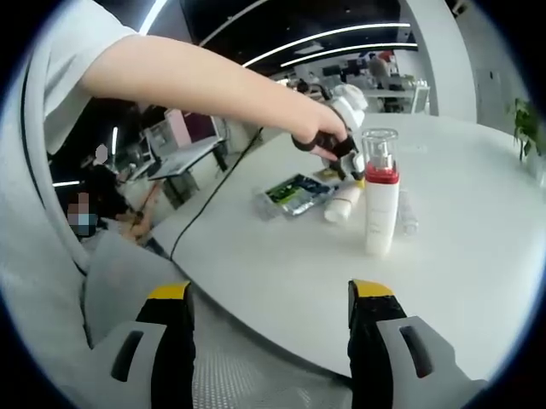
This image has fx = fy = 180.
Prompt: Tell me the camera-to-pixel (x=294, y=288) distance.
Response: From the viewpoint of this photo, pixel (x=294, y=288) is 0.229 m away.

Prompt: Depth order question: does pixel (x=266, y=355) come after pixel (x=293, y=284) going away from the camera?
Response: No

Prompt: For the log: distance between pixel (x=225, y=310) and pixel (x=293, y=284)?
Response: In the real scene, pixel (x=225, y=310) and pixel (x=293, y=284) are separated by 0.109 m, point to point.

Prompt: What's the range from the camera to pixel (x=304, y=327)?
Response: The distance from the camera to pixel (x=304, y=327) is 0.177 m.

